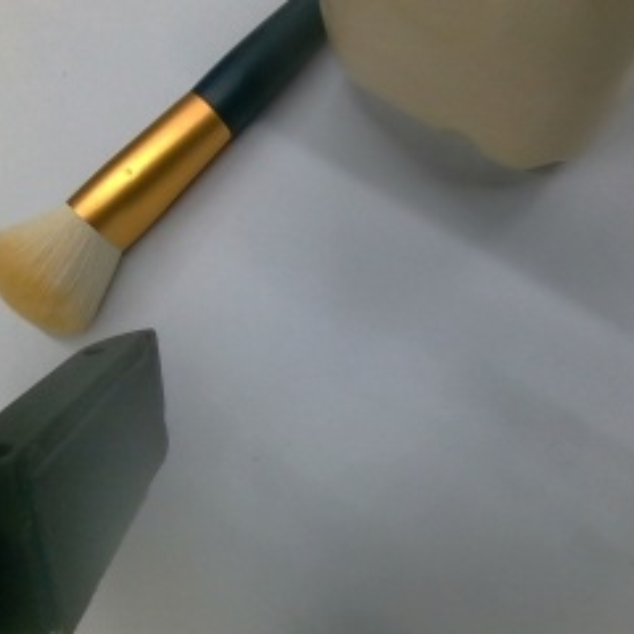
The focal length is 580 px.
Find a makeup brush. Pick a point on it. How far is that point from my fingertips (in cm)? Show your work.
Where the fingertips would meet: at (408, 360), depth ≈ 11.2 cm
Makeup brush: at (54, 254), depth ≈ 14.3 cm
Forward = object depth - fingertip depth = 14.3 - 11.2 = 3.1 cm
Right of the fingertips ≈ -8.6 cm
Down from the fingertips ≈ -2.4 cm
Straight-line distance = sqrt(forward^2 + right^2 + down^2) = sqrt(3.1^2 + (-8.6)^2 + (-2.4)^2) = 9.5 cm
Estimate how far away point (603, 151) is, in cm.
16.0
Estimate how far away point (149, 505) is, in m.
0.154
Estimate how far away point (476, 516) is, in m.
0.145
